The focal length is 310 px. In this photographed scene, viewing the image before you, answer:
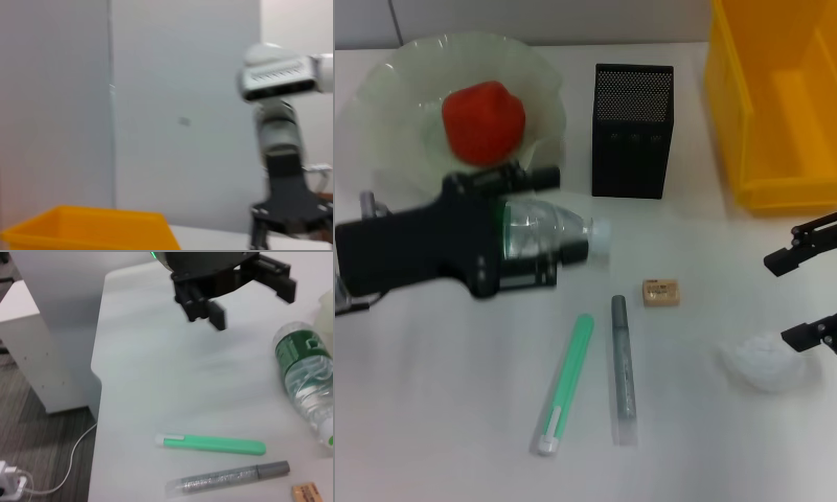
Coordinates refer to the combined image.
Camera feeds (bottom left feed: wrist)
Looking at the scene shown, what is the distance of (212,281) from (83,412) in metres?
1.408

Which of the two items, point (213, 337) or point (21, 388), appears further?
point (21, 388)

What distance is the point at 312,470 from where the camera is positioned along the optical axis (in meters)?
0.328

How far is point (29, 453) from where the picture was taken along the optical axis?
4.822 feet

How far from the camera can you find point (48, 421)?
161.2 cm

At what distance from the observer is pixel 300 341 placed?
1.273 ft

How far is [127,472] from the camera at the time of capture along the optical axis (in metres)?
0.366

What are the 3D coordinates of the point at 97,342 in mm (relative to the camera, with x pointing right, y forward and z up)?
(-133, 584, 65)

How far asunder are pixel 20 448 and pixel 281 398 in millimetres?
1426

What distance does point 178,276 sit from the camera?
0.324 m

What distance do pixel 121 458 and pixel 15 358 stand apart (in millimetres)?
1184

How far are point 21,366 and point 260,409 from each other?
4.185 feet

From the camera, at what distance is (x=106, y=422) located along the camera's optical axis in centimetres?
43.0

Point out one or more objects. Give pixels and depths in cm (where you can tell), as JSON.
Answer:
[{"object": "white cabinet", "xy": [47, 355], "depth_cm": 137.7}, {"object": "green art knife", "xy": [213, 445], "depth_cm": 36.3}, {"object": "grey glue stick", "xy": [229, 478], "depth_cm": 32.8}, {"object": "tan eraser", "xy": [309, 492], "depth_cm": 30.0}, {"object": "clear bottle", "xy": [307, 377]}]

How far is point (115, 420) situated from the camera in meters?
0.430

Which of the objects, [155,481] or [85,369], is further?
[85,369]

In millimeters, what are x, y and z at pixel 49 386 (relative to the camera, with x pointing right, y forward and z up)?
(-570, 1496, -41)

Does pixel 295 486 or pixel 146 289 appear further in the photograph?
pixel 146 289
